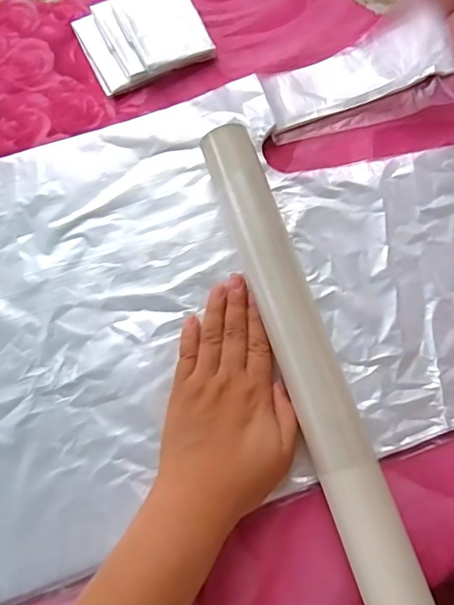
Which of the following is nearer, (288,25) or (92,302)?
(92,302)

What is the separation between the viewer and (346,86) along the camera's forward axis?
40.9 centimetres

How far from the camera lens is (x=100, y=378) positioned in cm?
37.6

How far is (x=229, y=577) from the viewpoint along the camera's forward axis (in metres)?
0.354

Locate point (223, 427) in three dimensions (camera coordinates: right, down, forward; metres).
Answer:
(-0.002, 0.078, 0.340)

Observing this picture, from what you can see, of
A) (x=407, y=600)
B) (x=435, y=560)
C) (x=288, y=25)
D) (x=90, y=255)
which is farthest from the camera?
(x=288, y=25)

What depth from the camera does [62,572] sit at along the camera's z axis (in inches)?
14.00

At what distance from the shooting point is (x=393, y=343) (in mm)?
377

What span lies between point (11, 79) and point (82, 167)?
11.6cm

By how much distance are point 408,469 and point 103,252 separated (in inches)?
10.49

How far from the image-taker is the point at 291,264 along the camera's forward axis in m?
0.359

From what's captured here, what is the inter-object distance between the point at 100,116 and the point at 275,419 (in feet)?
0.926

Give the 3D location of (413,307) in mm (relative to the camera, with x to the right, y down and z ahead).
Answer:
(137, 3, 383)

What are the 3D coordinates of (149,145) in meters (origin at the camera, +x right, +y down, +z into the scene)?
(-0.063, -0.128, 0.414)

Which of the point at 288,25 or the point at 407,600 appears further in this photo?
the point at 288,25

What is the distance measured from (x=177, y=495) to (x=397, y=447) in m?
0.152

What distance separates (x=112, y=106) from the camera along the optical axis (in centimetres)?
42.9

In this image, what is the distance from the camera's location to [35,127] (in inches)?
16.77

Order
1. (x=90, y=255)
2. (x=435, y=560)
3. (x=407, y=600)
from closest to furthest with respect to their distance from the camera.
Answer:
(x=407, y=600) → (x=435, y=560) → (x=90, y=255)

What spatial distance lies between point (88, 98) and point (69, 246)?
13.4cm

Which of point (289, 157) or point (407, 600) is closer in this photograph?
point (407, 600)

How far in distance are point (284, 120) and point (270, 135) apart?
1.8 cm

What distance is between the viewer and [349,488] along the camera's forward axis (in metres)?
0.332
